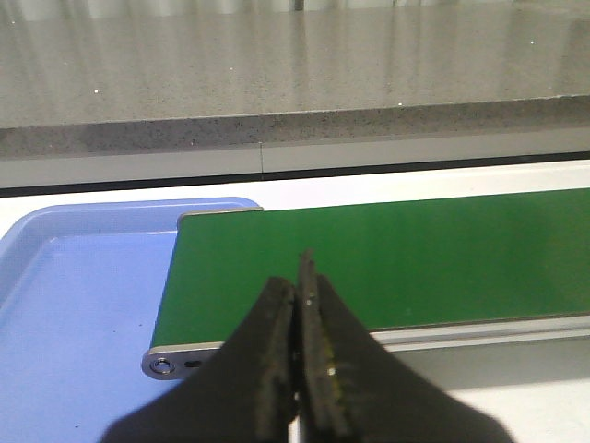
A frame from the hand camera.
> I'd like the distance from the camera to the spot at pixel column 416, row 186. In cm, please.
57.3 cm, roughly.
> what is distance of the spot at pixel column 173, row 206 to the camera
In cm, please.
Roughly 49.6 cm.
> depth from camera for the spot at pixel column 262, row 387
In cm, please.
Approximately 7.0 cm.
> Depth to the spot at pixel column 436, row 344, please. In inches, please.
12.2 in, roughly.
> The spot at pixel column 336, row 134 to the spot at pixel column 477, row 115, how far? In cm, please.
Estimated: 17.8 cm.
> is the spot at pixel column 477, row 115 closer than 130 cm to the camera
Yes
